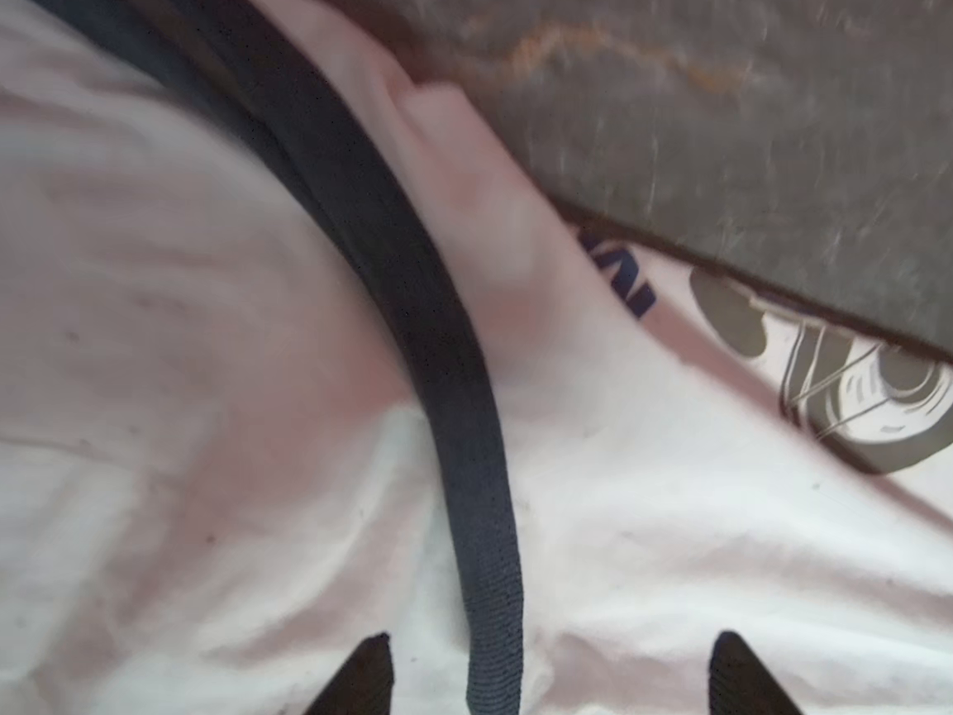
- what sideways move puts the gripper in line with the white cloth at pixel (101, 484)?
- left by 101 millimeters
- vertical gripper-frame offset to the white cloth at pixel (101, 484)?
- up by 5 millimeters
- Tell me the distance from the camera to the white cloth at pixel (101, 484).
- about 127 millimeters
